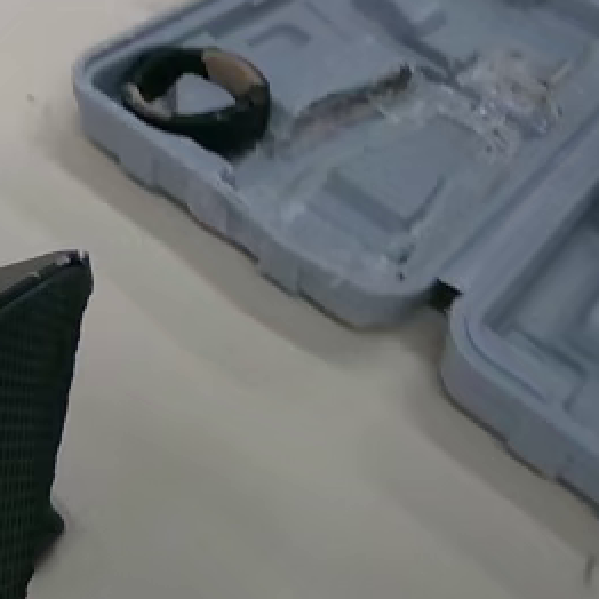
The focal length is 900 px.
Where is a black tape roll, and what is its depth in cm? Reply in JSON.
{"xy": [232, 129], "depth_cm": 25.5}
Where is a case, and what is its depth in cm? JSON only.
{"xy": [488, 145], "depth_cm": 28.9}
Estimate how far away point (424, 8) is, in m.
0.320
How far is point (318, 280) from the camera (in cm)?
22.4
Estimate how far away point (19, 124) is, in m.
0.264
